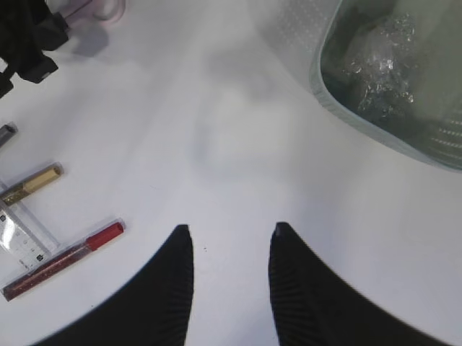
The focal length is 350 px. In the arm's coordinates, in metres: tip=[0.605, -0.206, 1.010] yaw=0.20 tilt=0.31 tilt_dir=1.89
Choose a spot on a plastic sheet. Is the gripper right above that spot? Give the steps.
Plastic sheet: pixel (379, 54)
Where the gripper would land: (233, 159)
Error right in the picture ≈ 0.119 m
Error up in the picture ≈ 0.090 m
Picture right, in the arm's axes = (cos(yaw), sin(yaw)) = (cos(0.20), sin(0.20)) = (0.980, 0.199)
Picture up, in the arm's axes = (-sin(yaw), cos(yaw)) = (-0.199, 0.980)
Move = error right * picture right + error up * picture up = 0.119 * (0.980, 0.199) + 0.090 * (-0.199, 0.980) = (0.099, 0.112) m
New position = tip + move = (0.605, -0.206) + (0.099, 0.112) = (0.704, -0.094) m
Distance to move = sqrt(0.099^2 + 0.112^2) = 0.149 m
Lined up (within 0.02 m)? 0.149 >= 0.02, so no
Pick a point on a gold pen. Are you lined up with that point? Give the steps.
Gold pen: pixel (32, 184)
Where the gripper would land: (233, 159)
Error right in the picture ≈ -0.186 m
Error up in the picture ≈ -0.022 m
Picture right, in the arm's axes = (cos(yaw), sin(yaw)) = (cos(0.20), sin(0.20)) = (0.980, 0.199)
Picture up, in the arm's axes = (-sin(yaw), cos(yaw)) = (-0.199, 0.980)
Move = error right * picture right + error up * picture up = -0.186 * (0.980, 0.199) + (-0.022) * (-0.199, 0.980) = (-0.178, -0.059) m
New position = tip + move = (0.605, -0.206) + (-0.178, -0.059) = (0.427, -0.265) m
Distance to move = sqrt((-0.178)^2 + (-0.059)^2) = 0.188 m
Lined up (within 0.02 m)? 0.188 >= 0.02, so no
